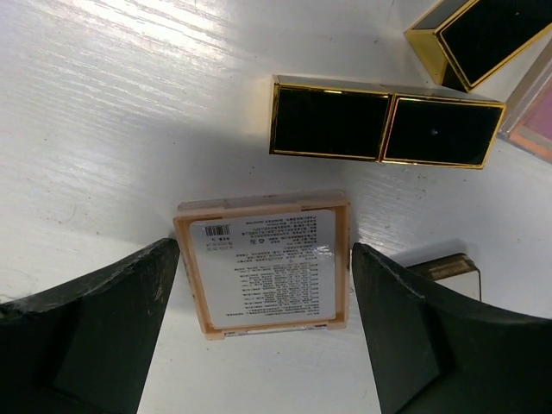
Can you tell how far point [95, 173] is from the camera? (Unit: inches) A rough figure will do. 5 in
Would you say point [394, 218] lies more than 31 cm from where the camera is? nope
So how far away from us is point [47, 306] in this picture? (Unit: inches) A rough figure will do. 3 in
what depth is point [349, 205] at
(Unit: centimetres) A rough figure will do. 15 cm
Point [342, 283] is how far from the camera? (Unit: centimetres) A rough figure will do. 15 cm
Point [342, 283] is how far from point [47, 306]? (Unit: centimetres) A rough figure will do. 11 cm
